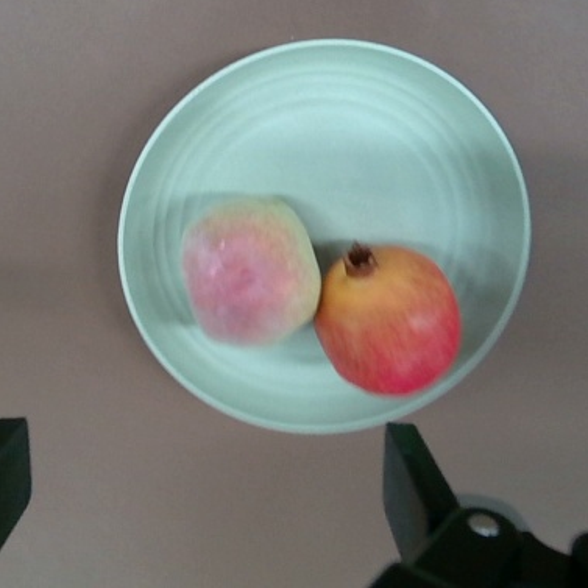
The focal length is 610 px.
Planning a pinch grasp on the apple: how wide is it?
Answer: The apple measures 7.3 cm across.
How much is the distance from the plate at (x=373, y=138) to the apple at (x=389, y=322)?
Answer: The real-world distance between the plate and the apple is approximately 10.4 cm.
